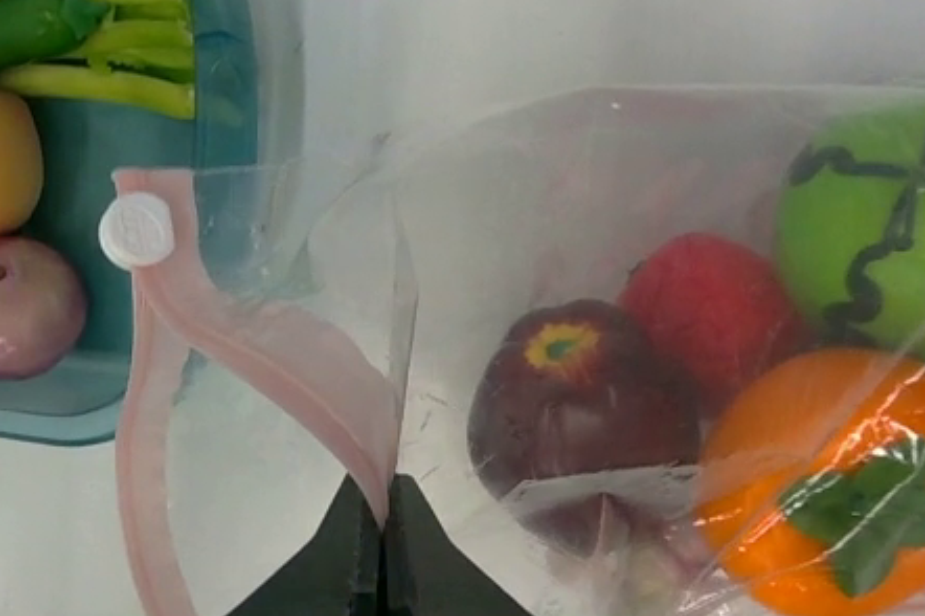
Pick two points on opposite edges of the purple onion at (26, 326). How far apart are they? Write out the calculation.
True span ~ 7.1 cm
Edge pixels: (23, 378), (31, 240)
Span in the image = sqrt((31 - 23)**2 + (378 - 240)**2) = 138 px
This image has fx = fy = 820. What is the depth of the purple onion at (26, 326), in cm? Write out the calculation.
Distance = focal length * true span / span in the image = 820 * 7.1 / 138 = 42.2 cm
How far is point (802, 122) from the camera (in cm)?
31.9
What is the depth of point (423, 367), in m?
0.386
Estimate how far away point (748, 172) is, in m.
0.325
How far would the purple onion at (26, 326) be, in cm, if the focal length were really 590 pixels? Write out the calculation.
Distance = focal length * true span / span in the image = 590 * 7.1 / 138 = 30.4 cm
